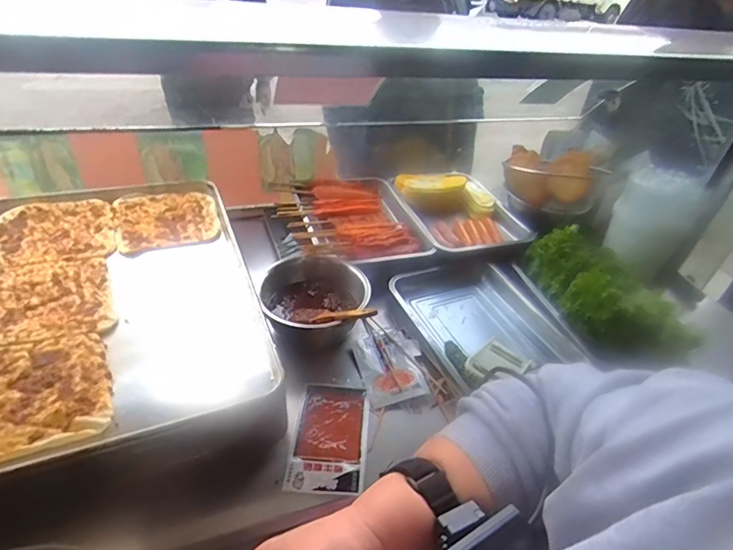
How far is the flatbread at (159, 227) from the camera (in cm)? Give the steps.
Endpoints: (114, 228), (219, 216)
True span ≈ 20.4 cm
Span in the image = √((219 - 114)² + (228 - 216)²) = 106 px
Focal length ≈ 450 px
Depth = focal length × true span / span in the image = 450 × 20.4 / 106 = 86.6 cm
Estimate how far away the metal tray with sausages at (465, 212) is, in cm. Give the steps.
Endpoints: (394, 180), (533, 238)
True span ≈ 36.6 cm
Span in the image = √((533 - 394)² + (238 - 180)²) = 151 px
Depth = focal length × true span / span in the image = 450 × 36.6 / 151 = 109.1 cm
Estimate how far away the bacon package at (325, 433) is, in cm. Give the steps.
Endpoints: (325, 384), (325, 494)
True span ≈ 15.9 cm
Span in the image = 494 - 384 = 110 px
Depth = focal length × true span / span in the image = 450 × 15.9 / 110 = 65.0 cm
